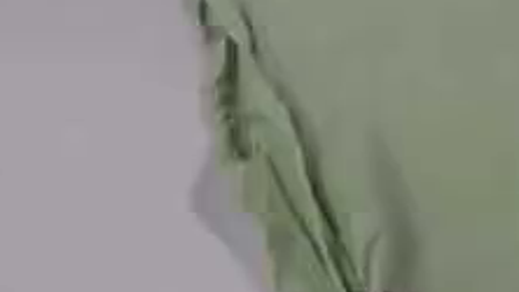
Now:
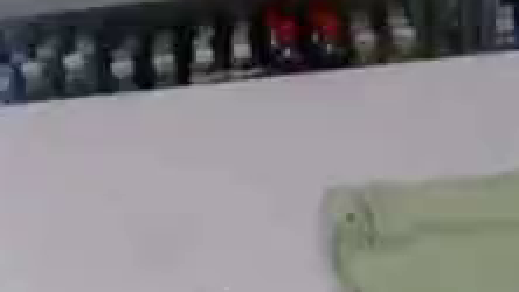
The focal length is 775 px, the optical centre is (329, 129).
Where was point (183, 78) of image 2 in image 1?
out of view
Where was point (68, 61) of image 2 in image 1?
out of view
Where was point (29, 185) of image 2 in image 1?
out of view
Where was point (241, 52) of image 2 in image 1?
out of view
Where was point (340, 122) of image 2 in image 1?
out of view
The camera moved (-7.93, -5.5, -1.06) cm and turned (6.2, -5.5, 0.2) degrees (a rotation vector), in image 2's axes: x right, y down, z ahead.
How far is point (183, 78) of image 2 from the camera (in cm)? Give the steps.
Match in image 1: out of view, so can't triangulate
Depth by eye ≈ 140.9 cm
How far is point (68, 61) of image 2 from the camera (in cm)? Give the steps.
Match in image 1: out of view, so can't triangulate
Depth by eye ≈ 135.5 cm
